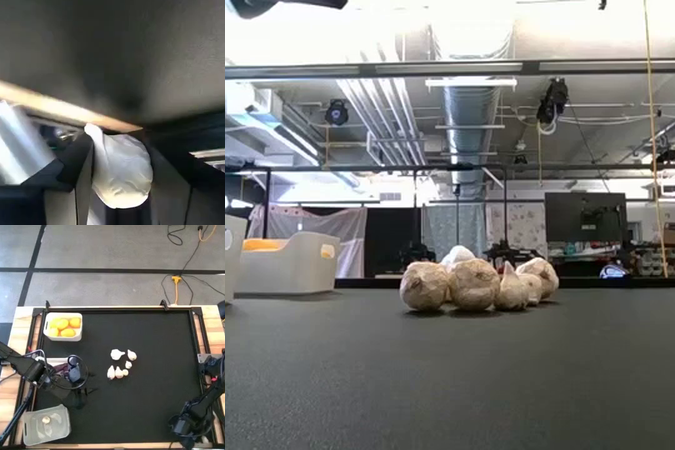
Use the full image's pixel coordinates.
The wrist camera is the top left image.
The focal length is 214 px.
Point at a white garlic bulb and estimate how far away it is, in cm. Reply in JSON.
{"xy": [120, 169], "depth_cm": 9.3}
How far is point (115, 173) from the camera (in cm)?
9.2
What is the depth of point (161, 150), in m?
0.081
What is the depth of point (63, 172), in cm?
6.5
